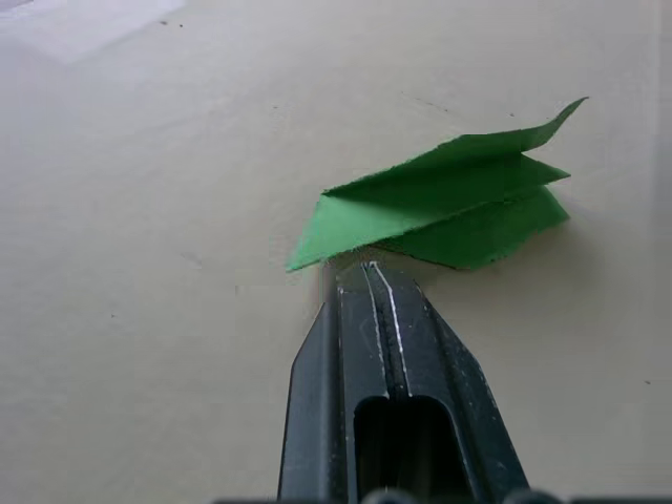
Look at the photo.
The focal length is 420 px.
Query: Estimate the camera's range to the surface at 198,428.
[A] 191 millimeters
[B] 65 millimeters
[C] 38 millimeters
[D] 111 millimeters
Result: D
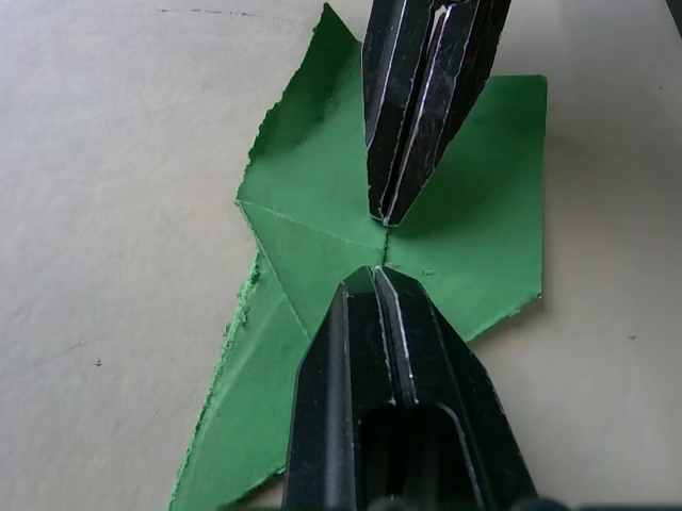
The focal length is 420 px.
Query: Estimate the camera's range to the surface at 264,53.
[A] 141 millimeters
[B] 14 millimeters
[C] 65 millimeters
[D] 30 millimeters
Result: A
